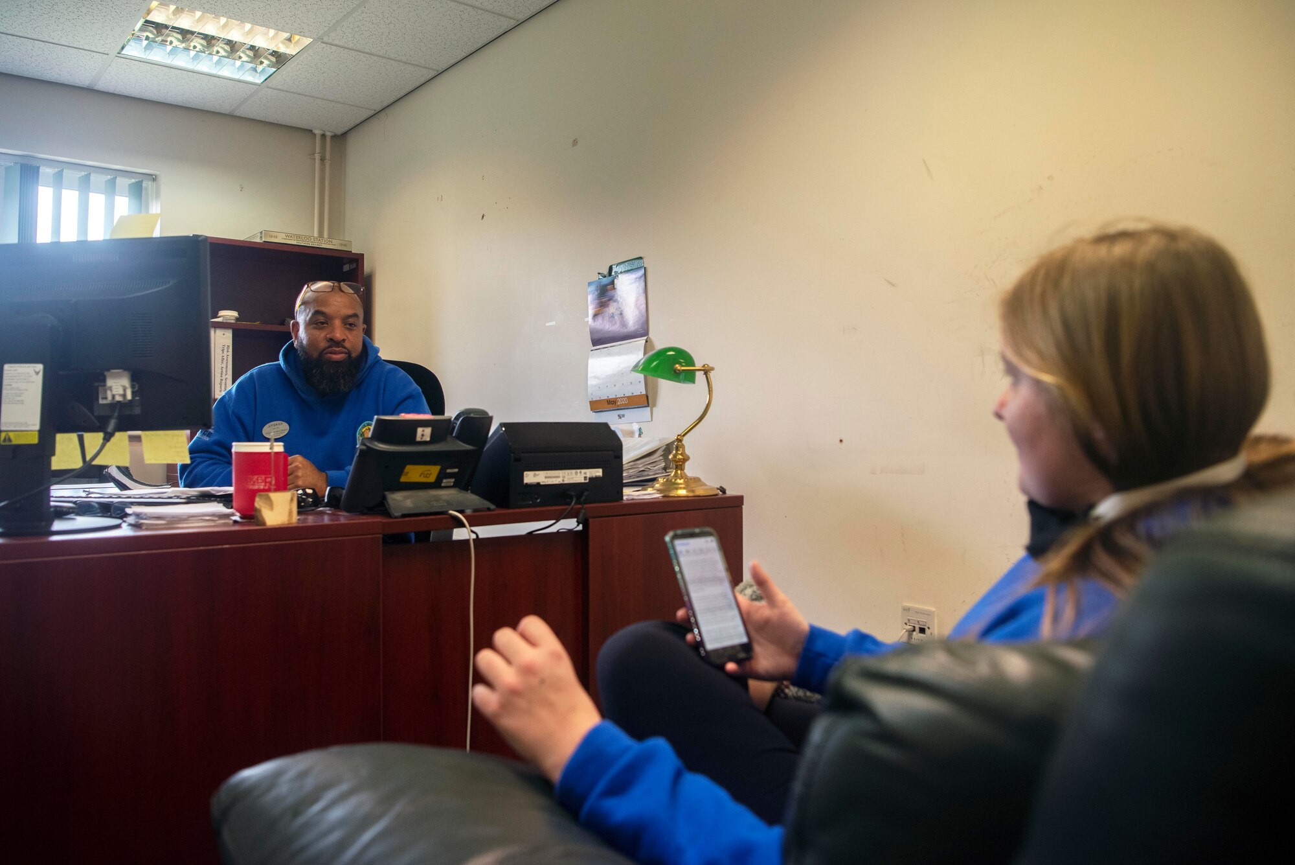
1. Estimate how far from the lens the green banker's lamp located at column 678, row 456 is. Reply in plain English.
The green banker's lamp located at column 678, row 456 is at a depth of 2.30 m.
2. Depth to point column 20, row 334, please. Reply in plain English.
From the viewpoint of this photo, point column 20, row 334 is 1.59 m away.
3. Taking depth into account, what's the distance between point column 20, row 334 and the green banker's lamp located at column 678, row 456? Reply in plain English.
The vector from point column 20, row 334 to the green banker's lamp located at column 678, row 456 has a length of 1.26 m.
4. Please report the distance between the lens and point column 368, row 648. Reply in plain English.
The distance between the camera and point column 368, row 648 comes out to 1.70 m.
5. Would point column 56, row 415 be farther from the viewpoint than point column 666, row 210?
No
